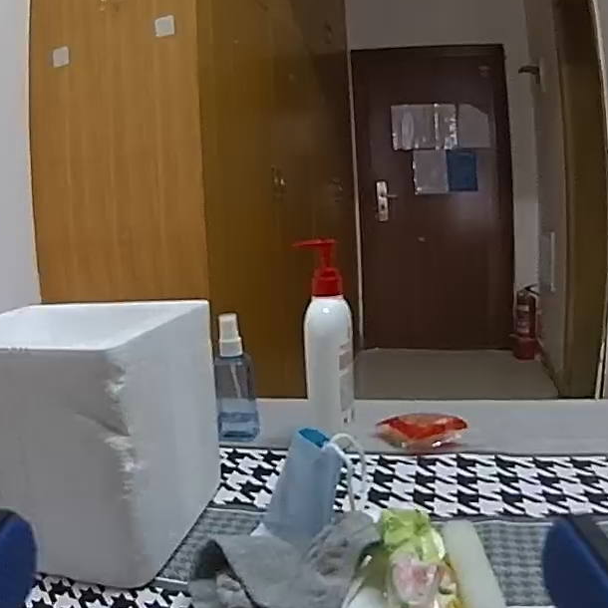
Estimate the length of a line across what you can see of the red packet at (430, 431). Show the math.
Real span ≈ 8.7 cm
Endpoints: (379, 436), (466, 428)
Apparent span = √((466 − 379)² + (436 − 428)²) = 87 px
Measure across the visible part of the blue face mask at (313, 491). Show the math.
Real span ≈ 4.1 cm
Endpoints: (279, 478), (335, 499)
Apparent span = √((335 − 279)² + (499 − 478)²) = 60 px
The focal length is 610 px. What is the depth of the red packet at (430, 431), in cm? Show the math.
Distance = focal length × real span ÷ apparent span = 610 × 8.7 ÷ 87 = 61.0 cm
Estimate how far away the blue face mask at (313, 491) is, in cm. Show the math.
Distance = focal length × real span ÷ apparent span = 610 × 4.1 ÷ 60 = 41.7 cm
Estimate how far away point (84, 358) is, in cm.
33.0
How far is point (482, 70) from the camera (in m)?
3.617
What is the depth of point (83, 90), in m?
1.656
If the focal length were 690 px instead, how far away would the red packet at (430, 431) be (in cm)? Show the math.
Distance = focal length × real span ÷ apparent span = 690 × 8.7 ÷ 87 = 69.0 cm
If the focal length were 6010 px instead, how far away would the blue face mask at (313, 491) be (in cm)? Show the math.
Distance = focal length × real span ÷ apparent span = 6010 × 4.1 ÷ 60 = 410.7 cm
